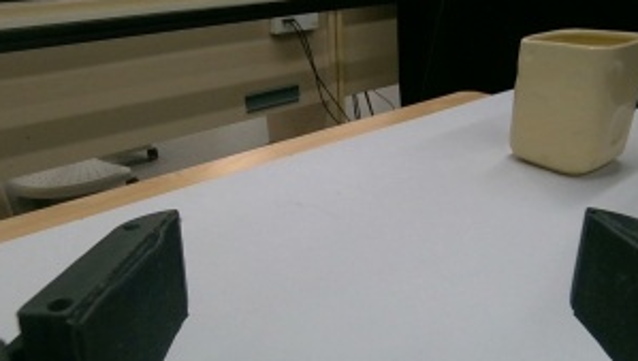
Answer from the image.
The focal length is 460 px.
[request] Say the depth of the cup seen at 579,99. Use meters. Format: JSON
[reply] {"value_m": 0.364}
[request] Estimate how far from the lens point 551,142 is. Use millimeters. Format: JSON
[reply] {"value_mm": 392}
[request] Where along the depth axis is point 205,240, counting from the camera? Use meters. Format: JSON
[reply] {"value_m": 0.339}
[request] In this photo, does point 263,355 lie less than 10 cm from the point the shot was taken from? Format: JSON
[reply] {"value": false}
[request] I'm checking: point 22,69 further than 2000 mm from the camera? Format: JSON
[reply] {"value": false}
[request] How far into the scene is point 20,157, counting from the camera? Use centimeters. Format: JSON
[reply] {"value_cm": 124.8}
